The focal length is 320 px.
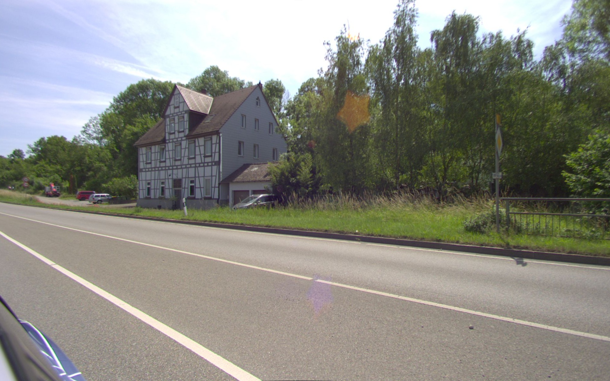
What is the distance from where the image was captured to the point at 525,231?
797 cm

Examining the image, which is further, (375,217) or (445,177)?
(445,177)

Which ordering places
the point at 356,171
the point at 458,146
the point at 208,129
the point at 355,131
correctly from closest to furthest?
the point at 458,146
the point at 355,131
the point at 356,171
the point at 208,129

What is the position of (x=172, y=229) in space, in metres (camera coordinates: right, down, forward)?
(-5.26, 1.59, 13.02)

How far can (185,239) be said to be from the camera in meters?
10.1

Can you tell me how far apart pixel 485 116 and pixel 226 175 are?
2417cm

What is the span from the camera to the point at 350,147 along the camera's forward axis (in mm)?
21161

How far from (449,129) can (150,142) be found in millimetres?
35403

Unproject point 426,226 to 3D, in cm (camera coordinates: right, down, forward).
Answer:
(368, 104, 924)

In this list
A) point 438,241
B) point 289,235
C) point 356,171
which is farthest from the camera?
point 356,171

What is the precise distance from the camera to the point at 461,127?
1690 cm

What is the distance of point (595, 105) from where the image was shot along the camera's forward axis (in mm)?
17792

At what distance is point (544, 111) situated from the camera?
19.0 metres

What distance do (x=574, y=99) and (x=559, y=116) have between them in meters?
1.91

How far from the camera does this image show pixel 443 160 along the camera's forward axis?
19.2m

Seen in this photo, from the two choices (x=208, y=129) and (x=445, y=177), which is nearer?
(x=445, y=177)

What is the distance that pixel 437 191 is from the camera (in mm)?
19520

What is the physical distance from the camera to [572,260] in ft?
20.2

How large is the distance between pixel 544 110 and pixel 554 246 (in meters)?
12.6

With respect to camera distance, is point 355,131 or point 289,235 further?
point 355,131

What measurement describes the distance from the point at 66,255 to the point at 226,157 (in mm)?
26205

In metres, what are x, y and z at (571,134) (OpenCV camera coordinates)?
(14.38, -2.85, 16.84)

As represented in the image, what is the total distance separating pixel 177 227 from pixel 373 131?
42.5ft
